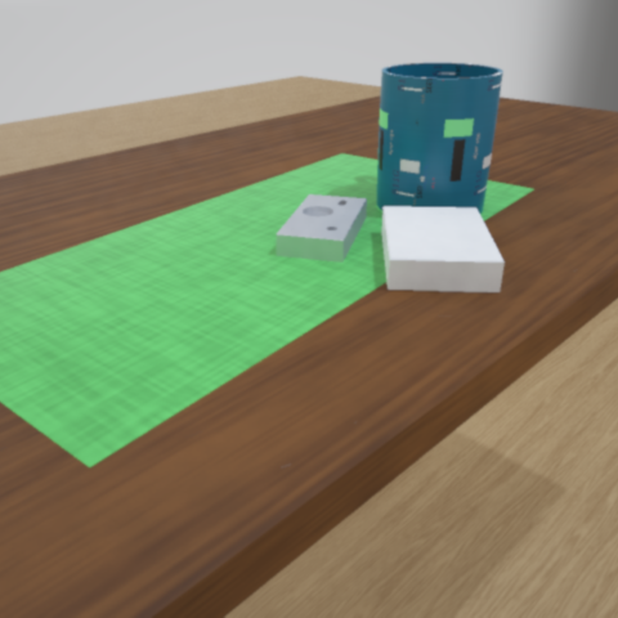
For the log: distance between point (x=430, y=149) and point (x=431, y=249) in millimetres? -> 109 millimetres
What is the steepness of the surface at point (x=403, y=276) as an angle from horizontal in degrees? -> 90°
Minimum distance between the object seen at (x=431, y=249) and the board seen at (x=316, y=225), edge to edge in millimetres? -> 17 millimetres
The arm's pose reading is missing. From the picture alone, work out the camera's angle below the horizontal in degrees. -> 28°
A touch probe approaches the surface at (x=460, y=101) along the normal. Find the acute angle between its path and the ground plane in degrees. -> 0°
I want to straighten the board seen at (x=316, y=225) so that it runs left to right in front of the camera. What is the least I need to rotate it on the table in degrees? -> 76°
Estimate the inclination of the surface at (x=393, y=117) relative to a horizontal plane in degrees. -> 90°
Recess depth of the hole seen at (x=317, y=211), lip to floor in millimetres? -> 4 millimetres
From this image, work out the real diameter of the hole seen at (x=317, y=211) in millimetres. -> 23 millimetres
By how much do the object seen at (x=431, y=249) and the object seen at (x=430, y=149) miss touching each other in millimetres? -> 22 millimetres
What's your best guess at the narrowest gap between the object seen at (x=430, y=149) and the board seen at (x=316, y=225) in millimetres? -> 18 millimetres
